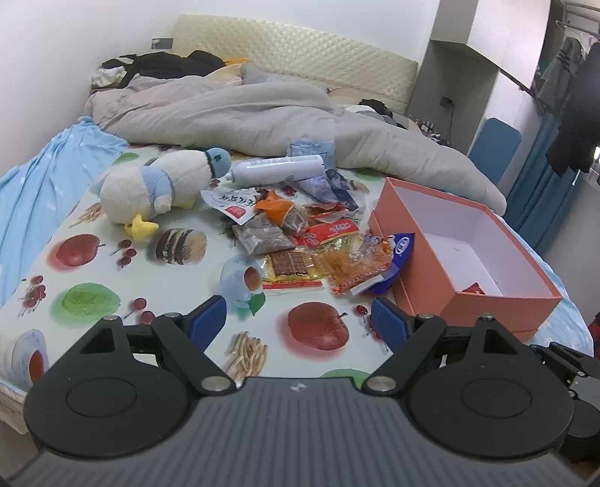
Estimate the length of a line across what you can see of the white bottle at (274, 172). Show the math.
Real span ≈ 5.6 cm
Edges: (273, 158), (276, 182)
Apparent span = sqrt((276 - 273)^2 + (182 - 158)^2) = 24 px
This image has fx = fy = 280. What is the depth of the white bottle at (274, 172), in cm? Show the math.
Depth = focal length * real span / apparent span = 280 * 5.6 / 24 = 65.3 cm
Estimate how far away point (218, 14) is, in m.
1.498
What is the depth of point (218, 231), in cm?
49.0
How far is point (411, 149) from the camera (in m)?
0.897
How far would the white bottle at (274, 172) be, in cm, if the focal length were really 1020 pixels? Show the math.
Depth = focal length * real span / apparent span = 1020 * 5.6 / 24 = 238.0 cm
